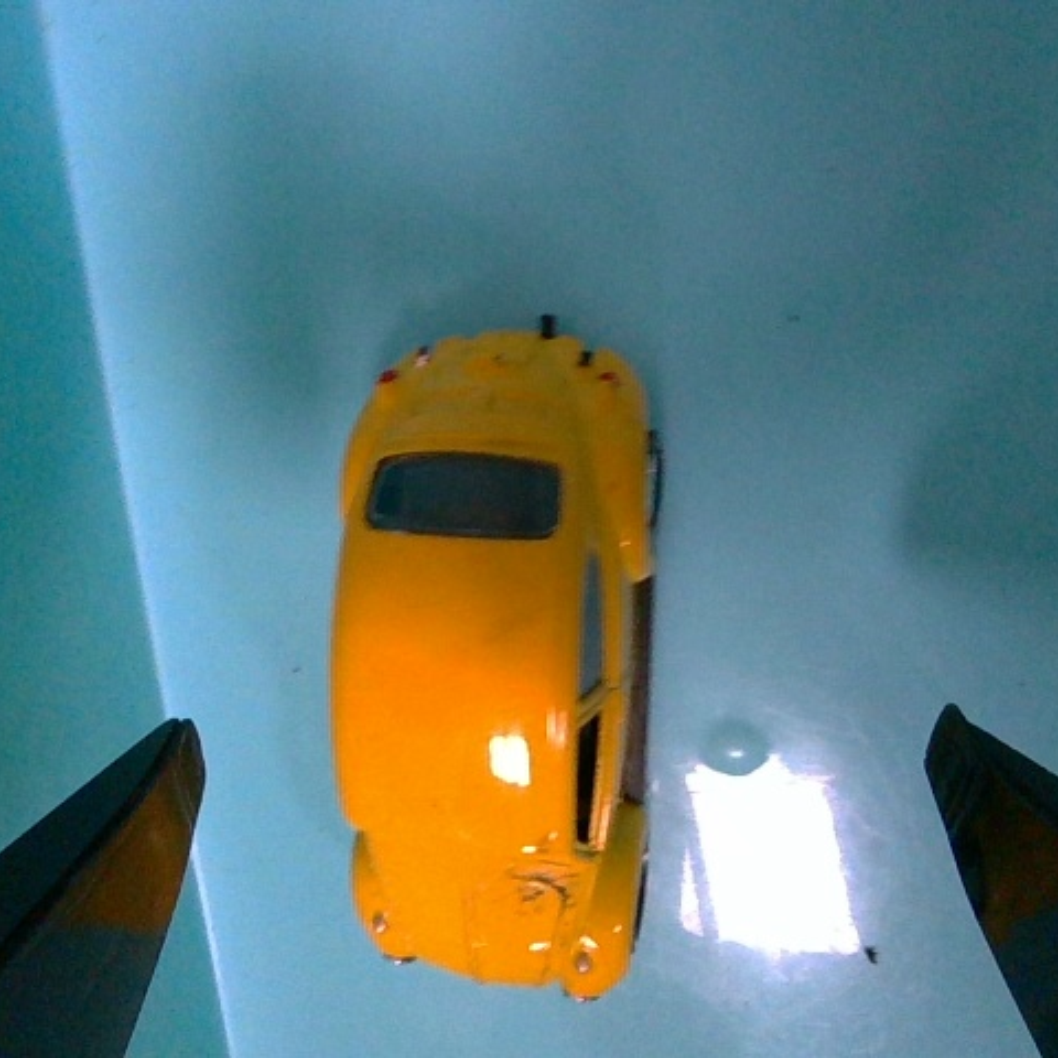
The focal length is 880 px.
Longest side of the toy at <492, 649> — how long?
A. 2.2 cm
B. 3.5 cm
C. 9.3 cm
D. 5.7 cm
C
